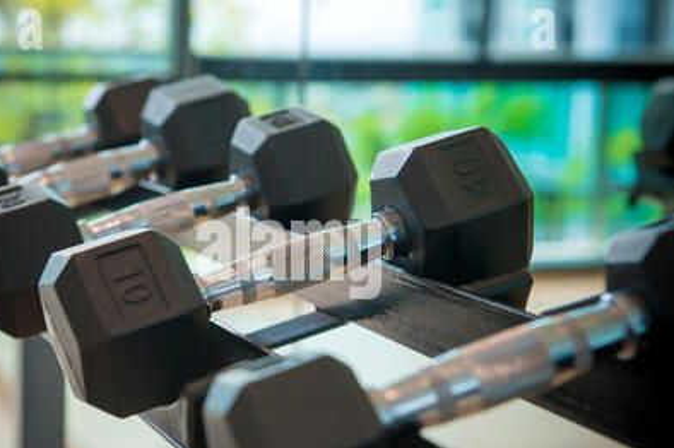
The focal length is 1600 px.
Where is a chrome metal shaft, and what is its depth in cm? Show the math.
Position in the image: (514, 361)
Edges: (380, 412), (647, 313)
Span in pixels = √((647 - 380)² + (412 - 313)²) = 285 px
Actual span ≈ 13.2 cm
Distance = focal length × actual span / span in pixels = 1600 × 13.2 / 285 = 74.1 cm
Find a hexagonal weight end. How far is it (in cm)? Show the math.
Position in the image: (125, 320)
Edges: (100, 240), (153, 407)
Span in pixels = √((153 - 100)² + (407 - 240)²) = 175 px
Actual span ≈ 9.3 cm
Distance = focal length × actual span / span in pixels = 1600 × 9.3 / 175 = 85.0 cm
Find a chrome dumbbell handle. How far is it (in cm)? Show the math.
Position in the image: (301, 262)
Edges: (204, 294), (399, 229)
Span in pixels = √((399 - 204)² + (294 - 229)²) = 206 px
Actual span ≈ 11.8 cm
Distance = focal length × actual span / span in pixels = 1600 × 11.8 / 206 = 91.7 cm
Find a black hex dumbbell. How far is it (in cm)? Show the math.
Position in the image: (166, 310)
Edges: (53, 344), (526, 183)
Span in pixels = √((526 - 53)² + (344 - 183)²) = 500 px
Actual span ≈ 27.2 cm
Distance = focal length × actual span / span in pixels = 1600 × 27.2 / 500 = 87.0 cm
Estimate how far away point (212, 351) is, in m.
0.890
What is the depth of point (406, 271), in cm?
91.9
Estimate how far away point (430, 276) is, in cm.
90.7
